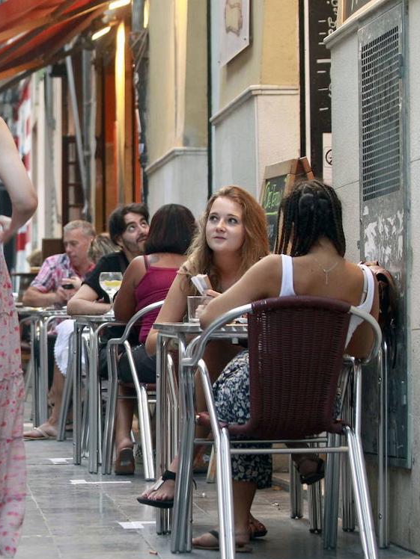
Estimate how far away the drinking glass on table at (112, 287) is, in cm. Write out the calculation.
Edges: (110, 272), (110, 302)
Physical span ≈ 17.9 cm
Span in pixels = 302 − 272 = 30 px
Focal length ≈ 1460 px
Distance = focal length × physical span ÷ span in pixels = 1460 × 17.9 ÷ 30 = 871.1 cm
